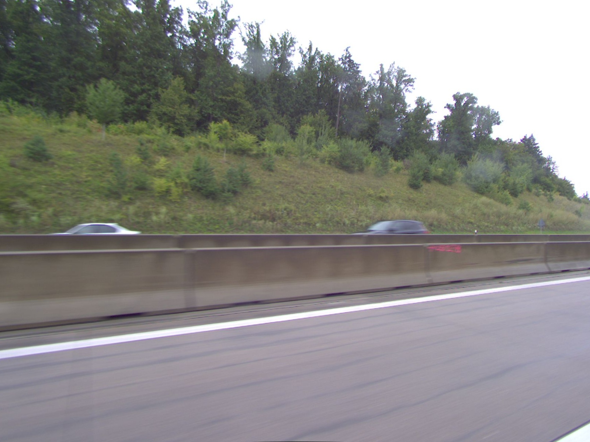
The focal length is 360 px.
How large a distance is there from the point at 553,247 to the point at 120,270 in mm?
13558

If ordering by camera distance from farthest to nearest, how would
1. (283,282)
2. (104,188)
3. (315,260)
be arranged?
(104,188), (315,260), (283,282)

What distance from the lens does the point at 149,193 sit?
30.4 metres

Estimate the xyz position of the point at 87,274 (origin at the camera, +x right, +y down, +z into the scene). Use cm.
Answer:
(-315, 79, 555)

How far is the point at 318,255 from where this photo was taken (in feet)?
25.1

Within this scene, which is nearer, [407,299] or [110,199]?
[407,299]

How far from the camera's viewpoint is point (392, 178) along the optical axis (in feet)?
175

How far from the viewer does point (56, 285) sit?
5406mm

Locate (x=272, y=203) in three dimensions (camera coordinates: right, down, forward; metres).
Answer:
(-2.18, -1.58, 35.22)

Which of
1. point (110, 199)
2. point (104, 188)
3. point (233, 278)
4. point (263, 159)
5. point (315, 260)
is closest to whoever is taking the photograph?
point (233, 278)

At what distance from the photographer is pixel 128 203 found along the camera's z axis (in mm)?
27164

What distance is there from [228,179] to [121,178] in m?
9.47

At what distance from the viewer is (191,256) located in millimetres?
6339

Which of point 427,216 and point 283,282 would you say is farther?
point 427,216

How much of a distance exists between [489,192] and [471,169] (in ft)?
17.2

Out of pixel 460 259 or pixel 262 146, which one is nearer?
pixel 460 259

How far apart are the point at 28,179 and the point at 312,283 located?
27.9 metres

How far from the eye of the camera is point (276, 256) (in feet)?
23.4

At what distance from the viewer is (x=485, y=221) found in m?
51.9

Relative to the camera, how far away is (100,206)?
27222 mm

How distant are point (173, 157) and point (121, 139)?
552cm

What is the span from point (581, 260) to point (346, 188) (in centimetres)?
3173

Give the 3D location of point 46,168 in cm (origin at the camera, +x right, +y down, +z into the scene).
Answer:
(-1948, -396, 2881)
